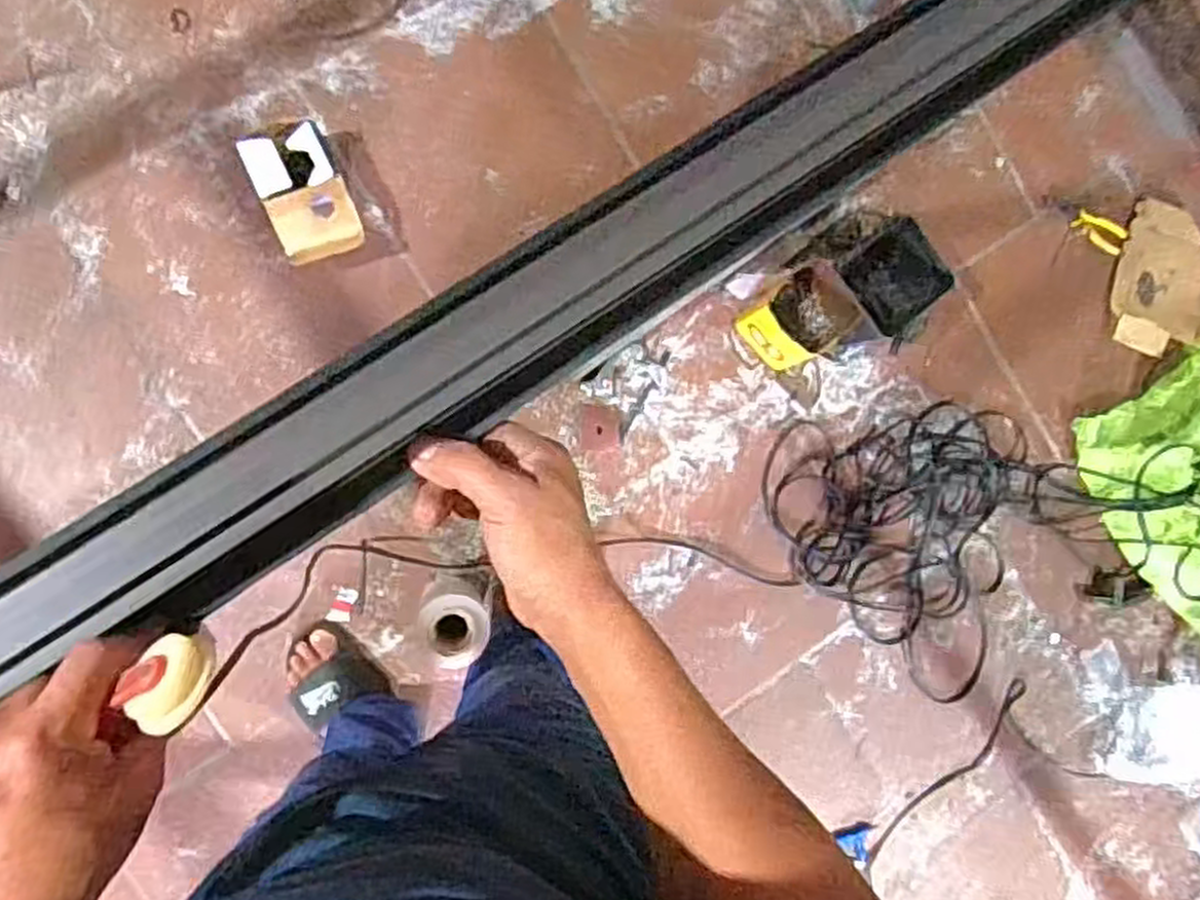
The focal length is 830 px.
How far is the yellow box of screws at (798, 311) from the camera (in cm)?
133.1
